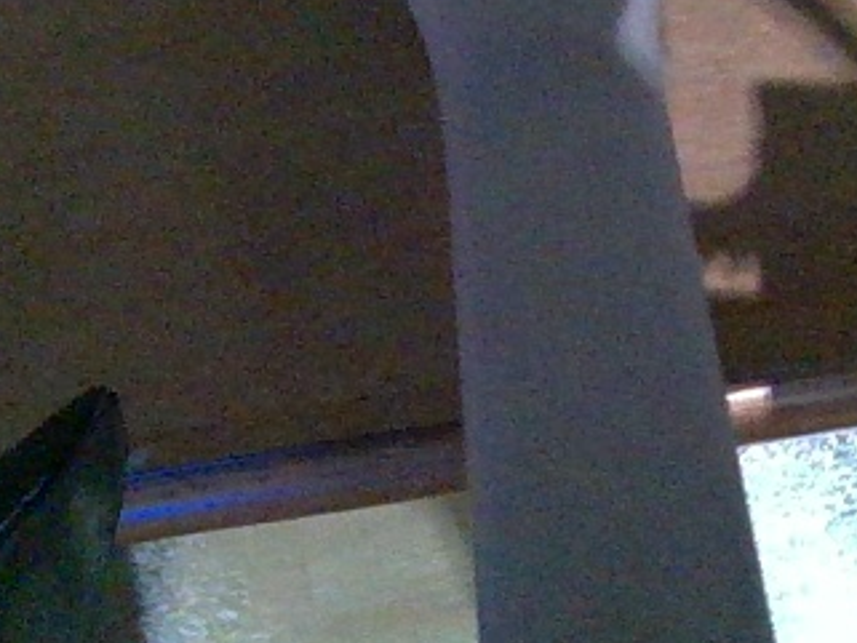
Input: Gripper-frame vertical error to the brush at pixel column 543, row 76 (meters)?
Output: Roughly 0.024m up.
